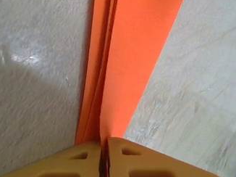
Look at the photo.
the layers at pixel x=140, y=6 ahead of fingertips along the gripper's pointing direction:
13 millimeters.
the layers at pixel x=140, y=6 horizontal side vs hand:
Right.
